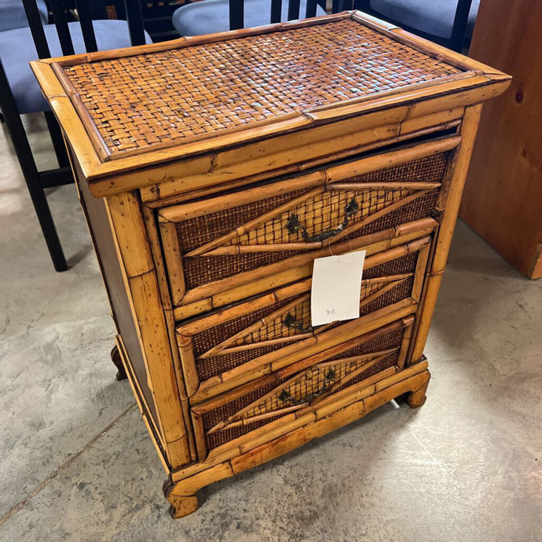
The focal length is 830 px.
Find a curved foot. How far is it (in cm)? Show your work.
Location: (179, 502)
Edge pixels: (163, 485), (191, 513)
Size in pixels = √((191 − 163)² + (513 − 485)²) = 40 px
True size ≈ 5.6 cm
Depth = focal length × true size / size in pixels = 830 × 5.6 / 40 = 116.2 cm
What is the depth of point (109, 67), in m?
1.041
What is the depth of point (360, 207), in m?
1.031
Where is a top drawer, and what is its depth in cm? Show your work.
Location: (297, 221)
Edge pixels: (167, 265), (445, 169)
Size in pixels = √((445 − 167)² + (265 − 169)²) = 294 px
True size ≈ 35.0 cm
Depth = focal length × true size / size in pixels = 830 × 35.0 / 294 = 98.8 cm
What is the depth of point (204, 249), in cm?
94.5
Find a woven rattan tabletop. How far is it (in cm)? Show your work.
Location: (239, 81)
Edge pixels: (76, 106), (459, 68)
Size in pixels = √((459 − 76)² + (106 − 68)²) = 385 px
True size ≈ 46.6 cm
Depth = focal length × true size / size in pixels = 830 × 46.6 / 385 = 100.5 cm
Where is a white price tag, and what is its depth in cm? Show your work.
Location: (336, 287)
Edge pixels: (320, 324), (349, 252)
Size in pixels = √((349 − 320)² + (324 − 252)²) = 78 px
True size ≈ 10.0 cm
Depth = focal length × true size / size in pixels = 830 × 10.0 / 78 = 106.4 cm
